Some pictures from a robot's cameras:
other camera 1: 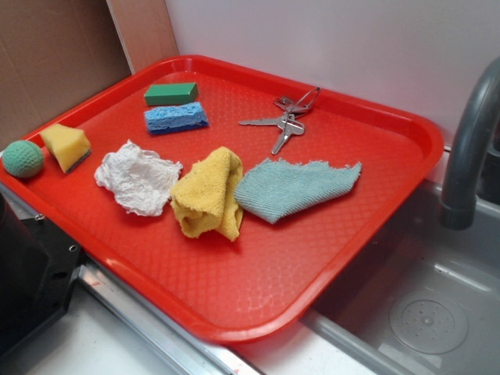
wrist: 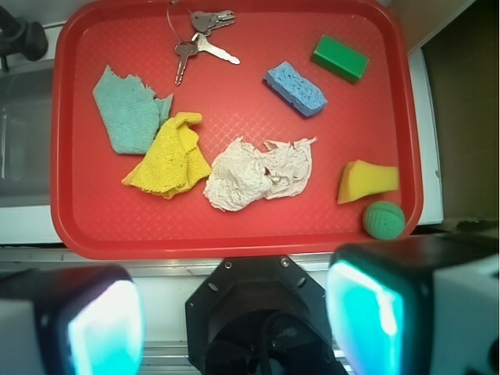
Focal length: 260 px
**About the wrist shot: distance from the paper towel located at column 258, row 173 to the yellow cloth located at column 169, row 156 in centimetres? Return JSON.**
{"result_cm": 9.0}

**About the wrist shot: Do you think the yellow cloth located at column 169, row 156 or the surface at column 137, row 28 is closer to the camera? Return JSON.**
{"result": "yellow cloth located at column 169, row 156"}

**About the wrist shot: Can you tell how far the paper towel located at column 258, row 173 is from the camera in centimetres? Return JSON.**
{"result_cm": 26.6}

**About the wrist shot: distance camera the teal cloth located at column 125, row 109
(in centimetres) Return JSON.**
{"result_cm": 28.2}

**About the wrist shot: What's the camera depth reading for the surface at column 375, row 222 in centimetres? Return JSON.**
{"result_cm": 26.8}

